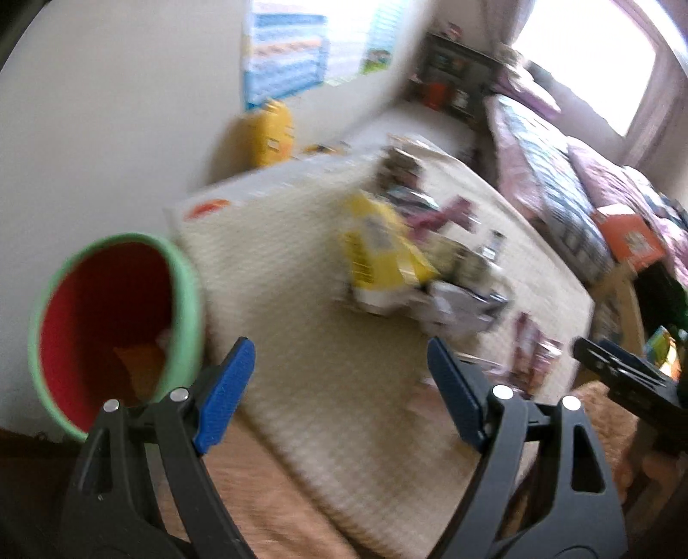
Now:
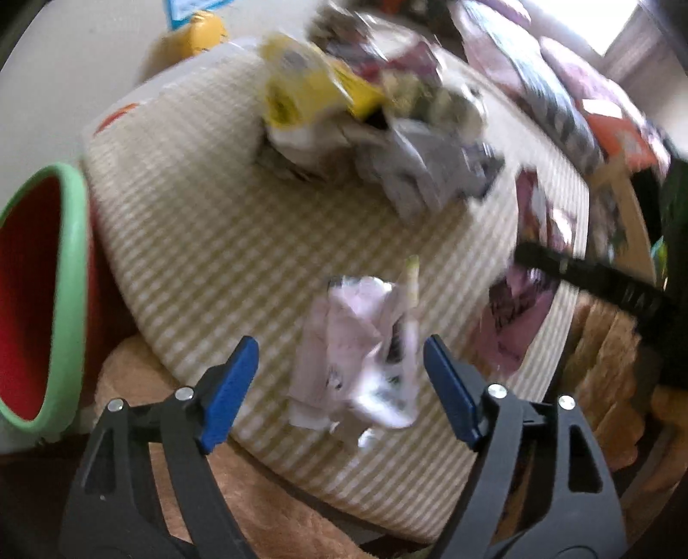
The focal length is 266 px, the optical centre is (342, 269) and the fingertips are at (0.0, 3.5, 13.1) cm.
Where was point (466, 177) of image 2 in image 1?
[475, 321]
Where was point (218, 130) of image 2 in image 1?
[303, 255]
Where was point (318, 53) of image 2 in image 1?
[393, 225]
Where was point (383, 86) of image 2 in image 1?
[431, 251]
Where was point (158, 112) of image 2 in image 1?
[250, 220]
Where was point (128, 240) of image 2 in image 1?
[235, 332]
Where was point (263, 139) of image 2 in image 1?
[347, 287]
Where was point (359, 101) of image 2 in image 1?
[420, 277]
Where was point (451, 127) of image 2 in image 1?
[472, 285]
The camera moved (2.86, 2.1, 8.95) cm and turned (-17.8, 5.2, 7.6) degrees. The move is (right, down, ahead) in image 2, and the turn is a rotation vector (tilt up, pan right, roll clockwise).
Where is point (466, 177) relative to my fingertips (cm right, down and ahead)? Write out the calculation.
Match in image 1: (475, 321)
Lens distortion: too large to triangulate
Depth by eye ~ 14.7 cm
Right of the camera ~ 7.8 cm
Down from the camera ~ -5.8 cm
Offset = (right, down, depth) - fingertips = (7.8, -5.8, 14.7) - (0.0, 3.5, 13.1) = (7.8, -9.3, 1.6) cm
Is that point where the fingertips would close? no
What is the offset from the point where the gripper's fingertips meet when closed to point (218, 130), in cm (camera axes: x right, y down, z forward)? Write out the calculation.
Match in image 1: (303, 255)
Lens distortion: too large to triangulate
Depth by eye ~ 18.2 cm
Right of the camera ~ -10.4 cm
Down from the camera ~ -11.6 cm
Offset = (right, down, depth) - fingertips = (-10.4, -11.6, 18.2) - (0.0, 3.5, 13.1) = (-10.4, -15.1, 5.1) cm
Is that point where the fingertips would close? no
